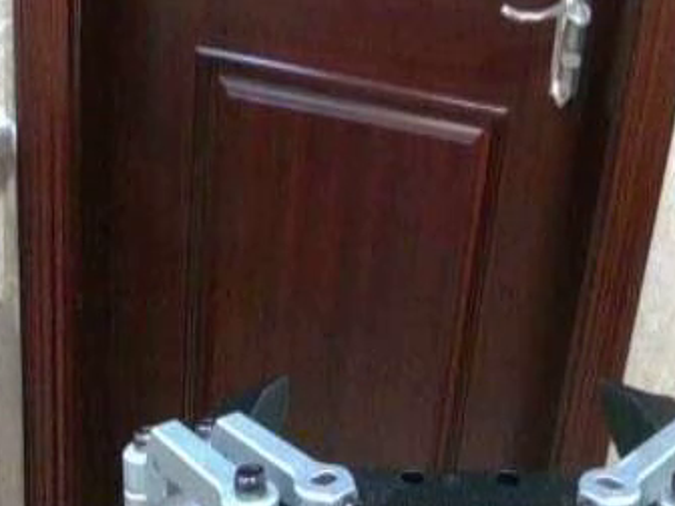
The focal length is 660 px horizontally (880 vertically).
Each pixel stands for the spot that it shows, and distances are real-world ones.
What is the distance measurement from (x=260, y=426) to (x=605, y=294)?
0.756m

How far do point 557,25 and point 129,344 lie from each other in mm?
747

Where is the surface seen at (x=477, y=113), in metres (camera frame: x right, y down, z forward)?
(0.201, -0.151, 0.918)

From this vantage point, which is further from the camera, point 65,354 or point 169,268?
point 169,268

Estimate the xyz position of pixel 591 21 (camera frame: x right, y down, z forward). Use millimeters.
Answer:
(350, -241, 854)

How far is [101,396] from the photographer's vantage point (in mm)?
1079

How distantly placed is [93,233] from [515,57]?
0.623 meters

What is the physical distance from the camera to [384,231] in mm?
984

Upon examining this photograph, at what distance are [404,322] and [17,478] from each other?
62.5cm

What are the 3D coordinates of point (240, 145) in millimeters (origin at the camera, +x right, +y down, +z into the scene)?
(-141, -120, 972)

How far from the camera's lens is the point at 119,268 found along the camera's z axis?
3.423 feet

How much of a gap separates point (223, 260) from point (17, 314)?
11.09 inches

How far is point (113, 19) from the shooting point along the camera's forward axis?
92.0 cm

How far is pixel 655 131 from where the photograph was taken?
0.769 meters

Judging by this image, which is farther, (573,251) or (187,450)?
(573,251)

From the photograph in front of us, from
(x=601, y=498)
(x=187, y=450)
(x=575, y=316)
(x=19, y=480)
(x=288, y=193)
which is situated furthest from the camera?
(x=19, y=480)

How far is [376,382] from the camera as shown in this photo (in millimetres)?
1059

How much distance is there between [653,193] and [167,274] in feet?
2.330

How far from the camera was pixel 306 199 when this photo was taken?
984mm

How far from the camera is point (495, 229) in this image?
3.153 ft

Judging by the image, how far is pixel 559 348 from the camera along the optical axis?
93.3 centimetres

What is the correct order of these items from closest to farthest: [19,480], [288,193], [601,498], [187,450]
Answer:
[601,498], [187,450], [288,193], [19,480]

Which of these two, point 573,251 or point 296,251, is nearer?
point 573,251
